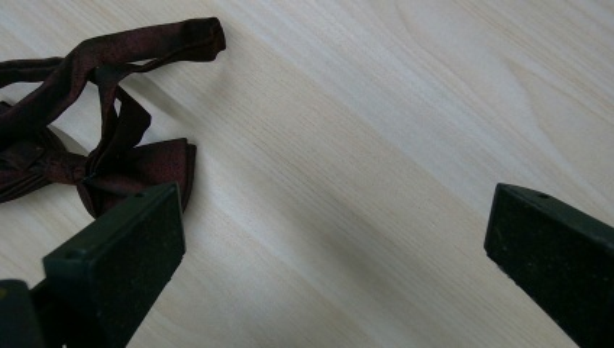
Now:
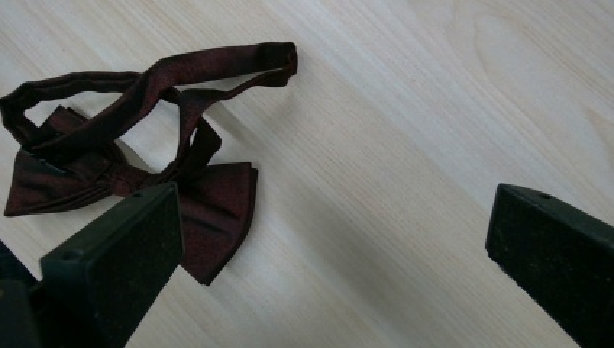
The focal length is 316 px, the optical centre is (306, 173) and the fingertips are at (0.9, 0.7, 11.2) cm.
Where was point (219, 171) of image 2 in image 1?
[156, 150]
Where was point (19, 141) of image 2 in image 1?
out of view
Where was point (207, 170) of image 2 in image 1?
[145, 149]
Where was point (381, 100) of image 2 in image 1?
[310, 67]
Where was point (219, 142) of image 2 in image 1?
[149, 119]
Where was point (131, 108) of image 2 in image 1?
[58, 92]
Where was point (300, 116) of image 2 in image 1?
[233, 90]
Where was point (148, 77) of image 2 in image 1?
[72, 60]
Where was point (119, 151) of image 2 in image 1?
[56, 138]
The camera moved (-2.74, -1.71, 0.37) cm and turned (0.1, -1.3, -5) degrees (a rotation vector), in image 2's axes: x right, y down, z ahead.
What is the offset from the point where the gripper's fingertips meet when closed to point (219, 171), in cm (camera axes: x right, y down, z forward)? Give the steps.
In image 1: (156, 150)
Lens distortion: small
Without the rotation = (156, 150) rotated by (-0.1, 1.3, 5) degrees = (167, 138)
Shift in x = 167 - 219 = -52 px
Pixels from centre = 167 - 306 = -139 px
Depth = (focal length * move right - pixels from centre * move ahead) / shift = (316 * (-2.74) - (-139) * 0.37) / (-52) = (-865.84 - (-51.43)) / (-52) = -814.41 / (-52) = 15.7 cm
Right of the camera = (x - centre x) * depth / focal length = (219 - 306) * 15.7 / 316 = -4.3 cm
Down from the camera = (y - centre y) * depth / focal length = (171 - 173) * 15.7 / 316 = -0.1 cm
Offset = (right, down, depth) - fingertips = (-4.3, -0.1, 15.7) - (0.9, 0.7, 11.2) = (-5.2, -0.8, 4.5) cm
Between the fingers? no
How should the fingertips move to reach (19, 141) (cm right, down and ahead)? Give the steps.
In image 1: out of view, so can't triangulate
Depth by eye ≈ 14.3 cm
Right of the camera = (x - centre x) * depth / focal length = (19 - 306) * 14.3 / 316 = -13.0 cm
Down from the camera = (y - centre y) * depth / focal length = (141 - 173) * 14.3 / 316 = -1.4 cm
Offset = (right, down, depth) - fingertips = (-13.0, -1.4, 14.3) - (0.9, 0.7, 11.2) = (-13.9, -2.1, 3.1) cm
Between the fingers? no
